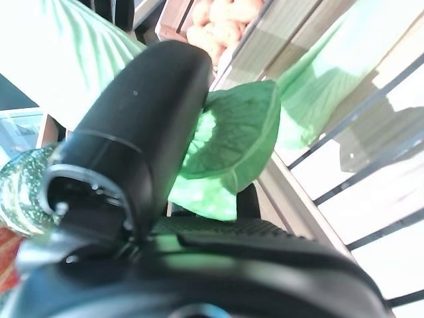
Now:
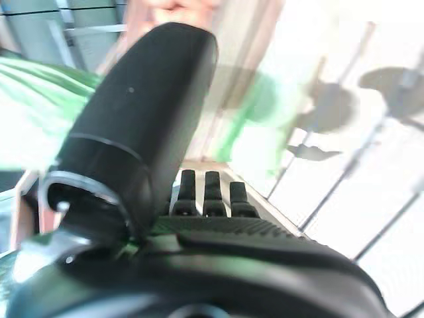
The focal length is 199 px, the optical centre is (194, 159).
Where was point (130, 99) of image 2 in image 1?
on the gripper
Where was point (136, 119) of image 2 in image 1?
on the gripper
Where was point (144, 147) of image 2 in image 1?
on the gripper
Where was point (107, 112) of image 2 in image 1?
on the gripper
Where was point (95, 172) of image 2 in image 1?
on the gripper
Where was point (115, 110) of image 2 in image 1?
on the gripper
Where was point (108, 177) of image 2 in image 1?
on the gripper
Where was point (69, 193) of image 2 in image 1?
on the gripper
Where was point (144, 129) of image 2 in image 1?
on the gripper
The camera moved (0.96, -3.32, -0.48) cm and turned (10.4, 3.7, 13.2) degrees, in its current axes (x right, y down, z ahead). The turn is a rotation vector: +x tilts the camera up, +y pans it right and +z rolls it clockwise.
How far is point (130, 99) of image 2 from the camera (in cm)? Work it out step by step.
In image 1: it moves with the camera, so can't triangulate
Depth by eye ~ 6.3 cm
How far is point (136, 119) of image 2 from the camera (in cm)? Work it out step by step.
In image 1: it moves with the camera, so can't triangulate
Depth by eye ~ 6.0 cm
